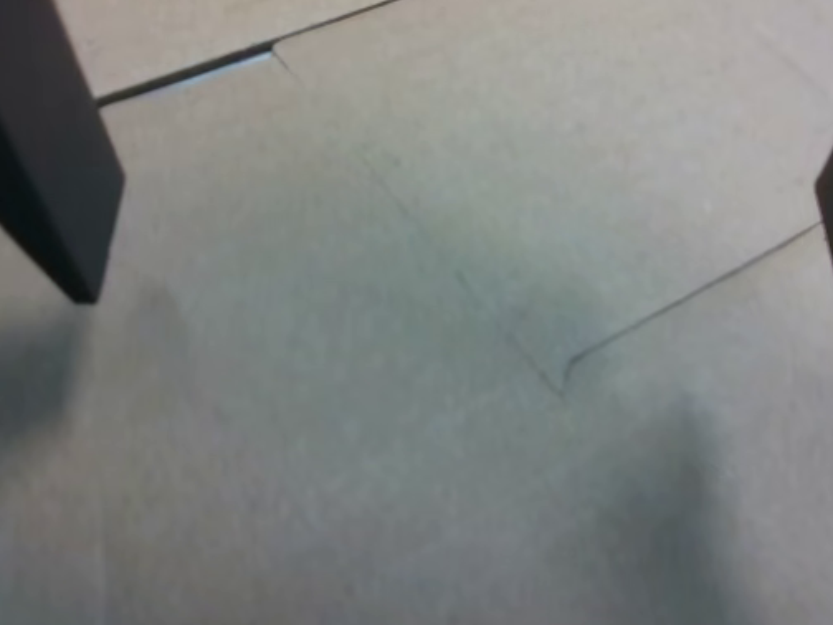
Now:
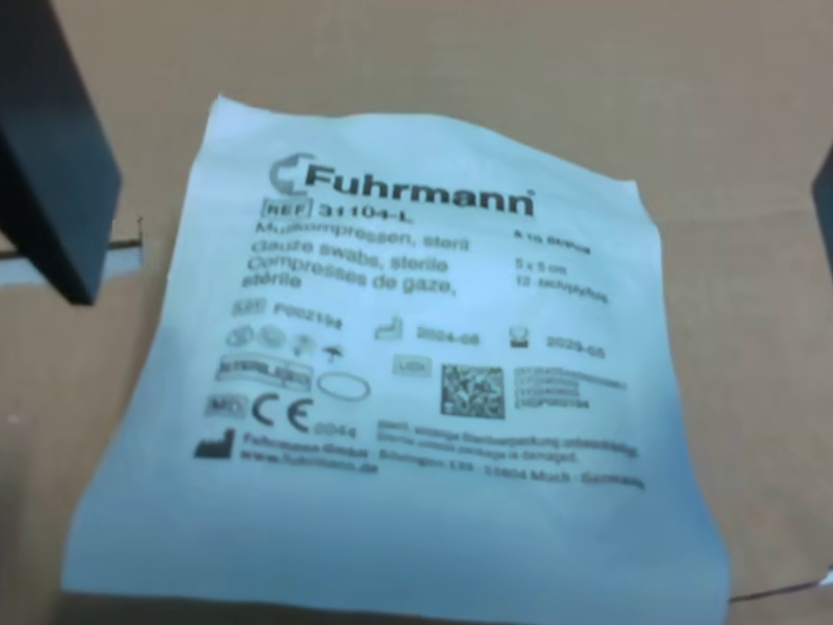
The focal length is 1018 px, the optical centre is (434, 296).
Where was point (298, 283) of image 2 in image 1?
out of view
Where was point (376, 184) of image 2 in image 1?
out of view
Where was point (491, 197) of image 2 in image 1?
out of view
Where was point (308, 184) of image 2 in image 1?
out of view
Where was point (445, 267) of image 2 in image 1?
out of view
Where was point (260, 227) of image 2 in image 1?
out of view
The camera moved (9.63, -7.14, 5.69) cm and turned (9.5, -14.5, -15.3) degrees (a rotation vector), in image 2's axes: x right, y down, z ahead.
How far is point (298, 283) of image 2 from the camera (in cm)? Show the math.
Match in image 1: out of view, so can't triangulate
Depth by eye ≈ 14.2 cm
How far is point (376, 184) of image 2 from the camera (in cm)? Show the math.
Match in image 1: out of view, so can't triangulate
Depth by eye ≈ 16.0 cm
